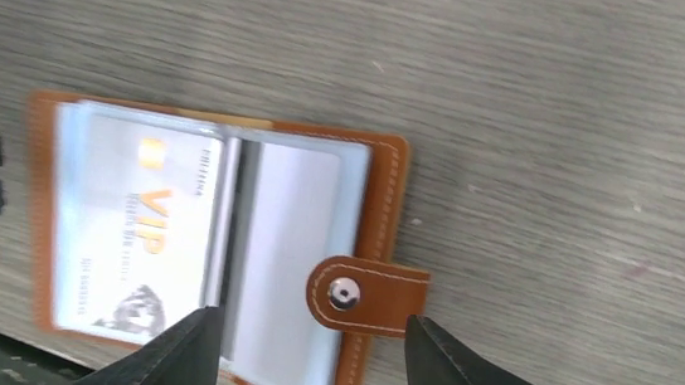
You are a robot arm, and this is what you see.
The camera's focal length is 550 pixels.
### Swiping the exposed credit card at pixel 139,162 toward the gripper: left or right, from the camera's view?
right

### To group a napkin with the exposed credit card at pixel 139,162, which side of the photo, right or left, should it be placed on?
left

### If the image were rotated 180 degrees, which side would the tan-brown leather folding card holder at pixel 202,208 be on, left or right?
right

